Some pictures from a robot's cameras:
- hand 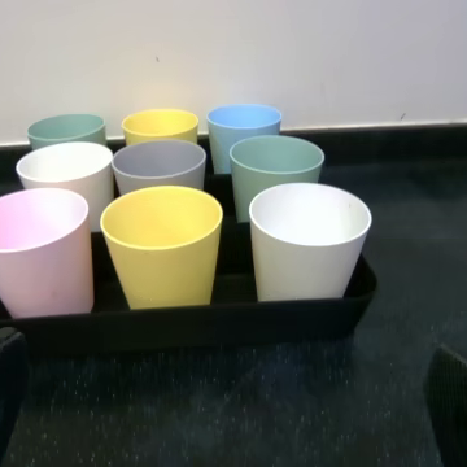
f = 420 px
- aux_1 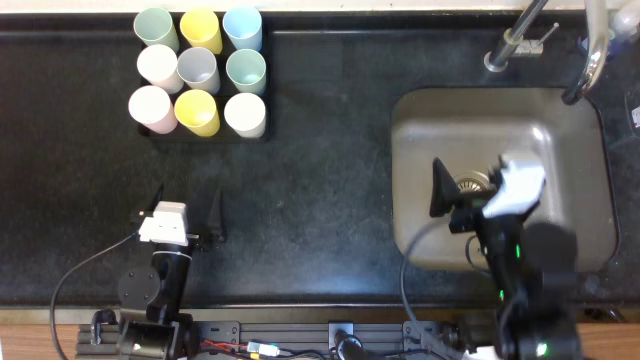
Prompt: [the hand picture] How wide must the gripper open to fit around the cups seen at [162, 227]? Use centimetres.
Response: 6.7

